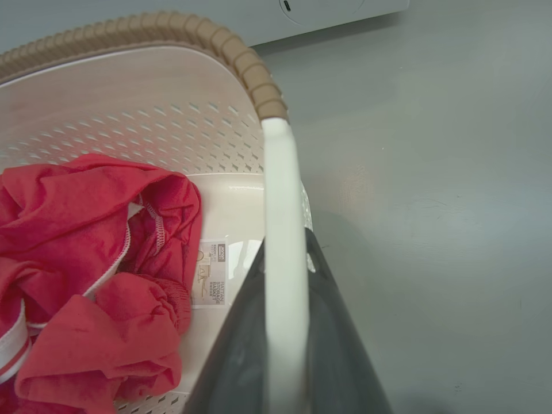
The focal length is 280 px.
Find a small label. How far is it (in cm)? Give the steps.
Pixel: (211, 272)
Edge pixels: (208, 304), (212, 241)
Span in pixels = sqrt((212 - 208)**2 + (304 - 241)**2) = 63 px
Real span ~ 4.9 cm
Distance from the camera = focal length * real span / span in pixels = 280 * 4.9 / 63 = 21.8 cm
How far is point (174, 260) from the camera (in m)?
0.217
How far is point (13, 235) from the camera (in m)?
0.161
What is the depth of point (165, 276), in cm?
21.6
